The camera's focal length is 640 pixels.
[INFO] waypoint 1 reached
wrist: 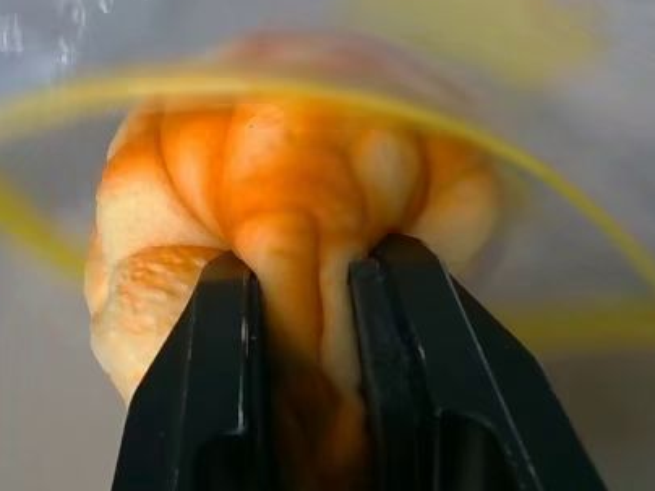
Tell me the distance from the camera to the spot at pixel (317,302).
0.077 m
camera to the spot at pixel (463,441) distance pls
0.064 m
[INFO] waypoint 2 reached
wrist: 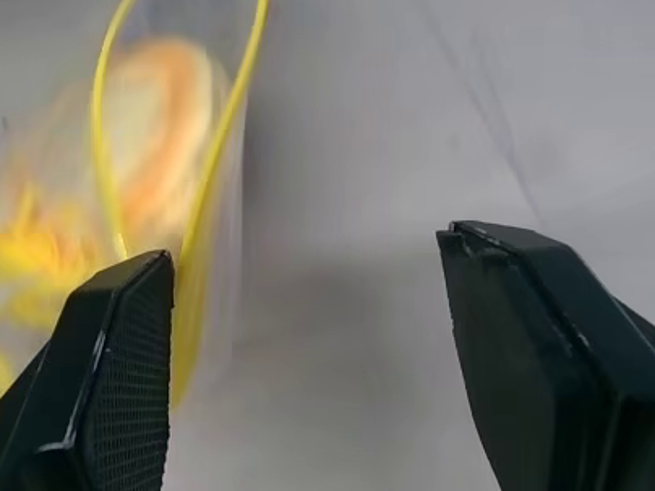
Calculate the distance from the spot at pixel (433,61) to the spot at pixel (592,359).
0.265 m
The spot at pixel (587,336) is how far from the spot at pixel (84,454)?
0.052 m
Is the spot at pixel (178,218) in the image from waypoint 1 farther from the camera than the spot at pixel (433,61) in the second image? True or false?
False
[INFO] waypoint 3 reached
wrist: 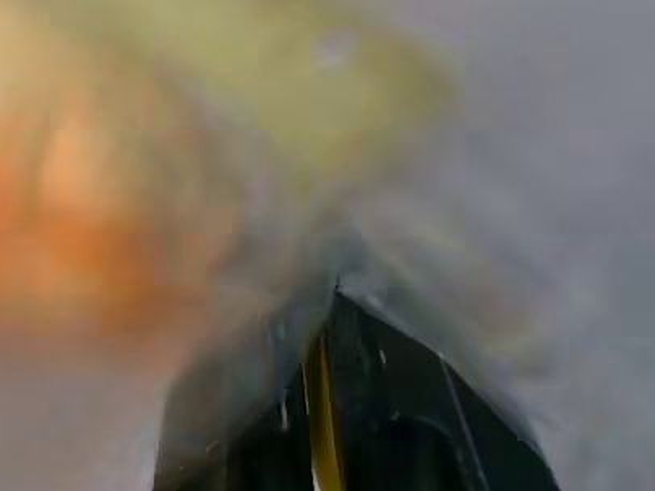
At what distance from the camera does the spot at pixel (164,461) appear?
0.066 m
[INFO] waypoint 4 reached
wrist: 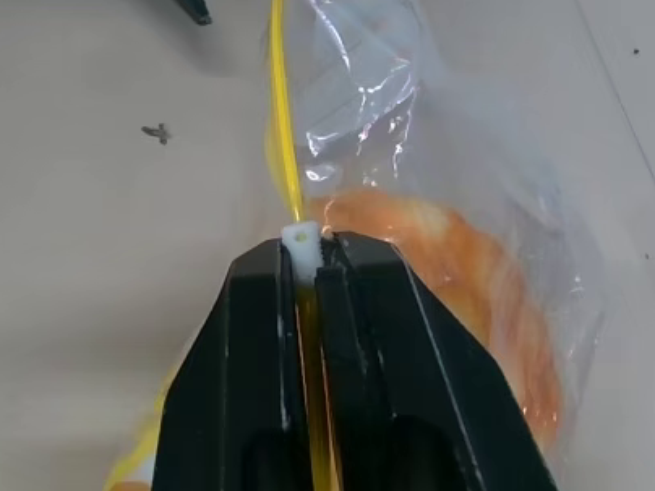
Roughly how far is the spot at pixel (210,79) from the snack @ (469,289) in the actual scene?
0.102 m
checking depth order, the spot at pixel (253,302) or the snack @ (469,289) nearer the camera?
The spot at pixel (253,302)
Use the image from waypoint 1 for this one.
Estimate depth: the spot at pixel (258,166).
0.085 m
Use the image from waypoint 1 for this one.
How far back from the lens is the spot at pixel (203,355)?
0.067 m
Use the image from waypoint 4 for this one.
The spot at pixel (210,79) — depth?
0.197 m
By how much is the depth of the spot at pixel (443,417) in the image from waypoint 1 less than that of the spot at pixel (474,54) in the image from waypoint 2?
0.260 m
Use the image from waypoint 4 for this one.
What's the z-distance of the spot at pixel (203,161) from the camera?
0.186 m
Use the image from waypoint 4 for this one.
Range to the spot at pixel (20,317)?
0.147 m
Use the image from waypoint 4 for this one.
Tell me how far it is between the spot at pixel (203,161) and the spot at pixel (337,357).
0.127 m
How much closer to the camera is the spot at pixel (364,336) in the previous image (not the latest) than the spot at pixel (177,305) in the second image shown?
0.027 m
